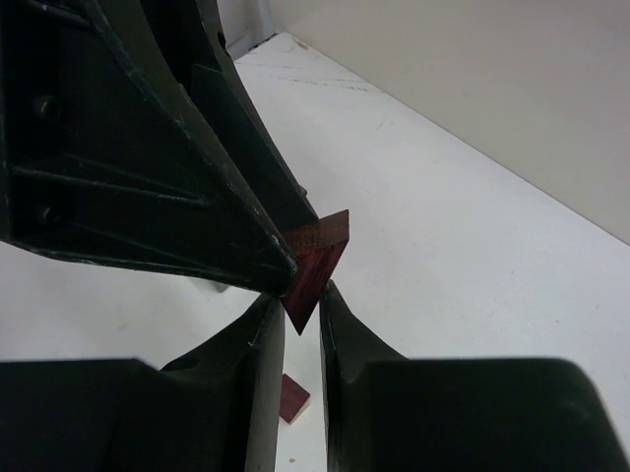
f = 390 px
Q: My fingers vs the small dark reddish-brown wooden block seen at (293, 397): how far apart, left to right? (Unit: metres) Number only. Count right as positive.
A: -0.014
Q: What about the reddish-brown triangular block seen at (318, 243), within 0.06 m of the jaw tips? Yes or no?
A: Yes.
